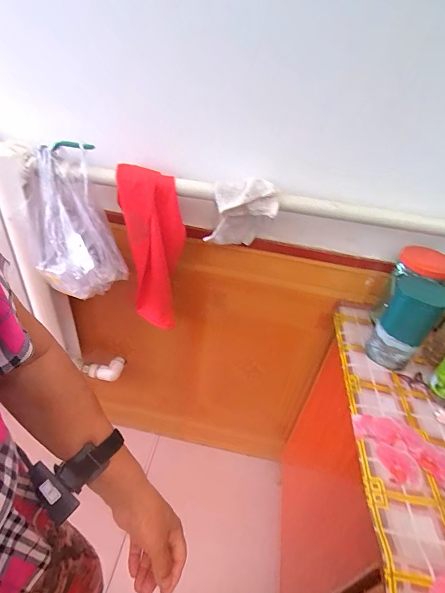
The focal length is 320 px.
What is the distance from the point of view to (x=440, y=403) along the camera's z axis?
54.8cm

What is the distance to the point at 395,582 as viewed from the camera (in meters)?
0.347

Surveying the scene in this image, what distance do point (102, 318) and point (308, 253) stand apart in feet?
2.022

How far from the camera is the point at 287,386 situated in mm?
989

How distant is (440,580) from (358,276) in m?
0.521

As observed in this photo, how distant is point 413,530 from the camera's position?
1.290 feet

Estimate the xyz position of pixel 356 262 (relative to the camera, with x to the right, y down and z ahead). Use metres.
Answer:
(0.292, -0.074, 0.709)

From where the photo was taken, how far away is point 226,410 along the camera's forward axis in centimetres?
111.6

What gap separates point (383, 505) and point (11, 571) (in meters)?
0.436

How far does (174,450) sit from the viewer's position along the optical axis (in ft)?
4.487

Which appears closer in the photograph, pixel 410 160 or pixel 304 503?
pixel 410 160

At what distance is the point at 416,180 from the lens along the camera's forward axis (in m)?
0.754

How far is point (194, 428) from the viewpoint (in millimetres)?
1200

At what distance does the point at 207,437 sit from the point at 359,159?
40.90 inches

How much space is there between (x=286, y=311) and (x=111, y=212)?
0.471 m

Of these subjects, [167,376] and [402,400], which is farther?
[167,376]

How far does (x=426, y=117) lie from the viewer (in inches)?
20.65

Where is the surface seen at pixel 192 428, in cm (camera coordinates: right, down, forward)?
(-11.0, 48.9, 120.1)

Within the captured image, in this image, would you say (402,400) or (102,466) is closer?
(102,466)

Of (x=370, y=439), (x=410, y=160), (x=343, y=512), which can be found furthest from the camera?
(x=343, y=512)

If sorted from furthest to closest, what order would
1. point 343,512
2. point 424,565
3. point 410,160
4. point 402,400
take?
1. point 343,512
2. point 410,160
3. point 402,400
4. point 424,565

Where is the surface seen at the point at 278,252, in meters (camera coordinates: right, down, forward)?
(0.126, -0.099, 0.727)

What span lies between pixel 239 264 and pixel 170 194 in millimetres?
230
